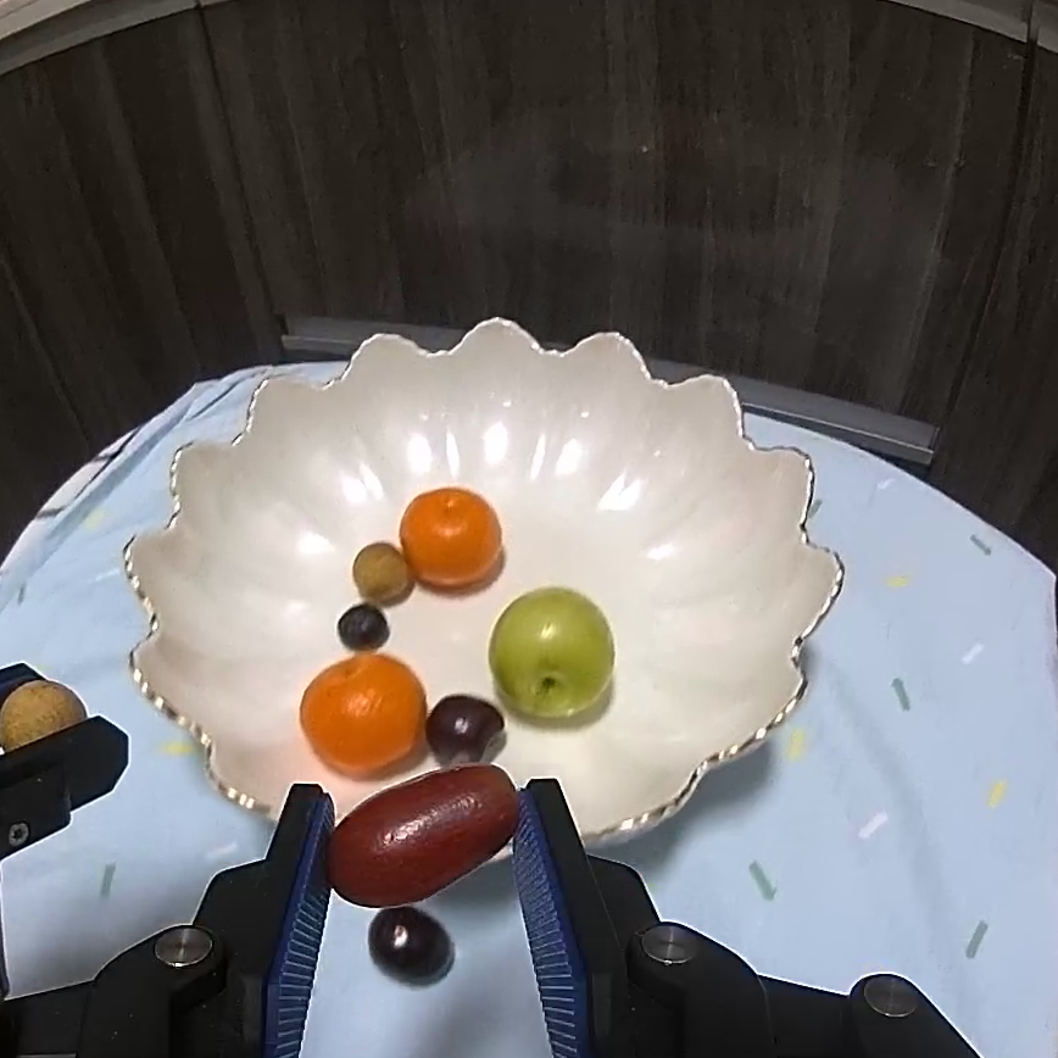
Q: If you slide a sheet of paper down over the printed photo from its top edge, which of the green apple or the dark red oblong fruit at (421, 831) gets hidden first?
A: The green apple
Q: With image rows numbered from the top starting at zero, is the row number of the green apple larger than that of the dark red oblong fruit at (421, 831)?
A: No
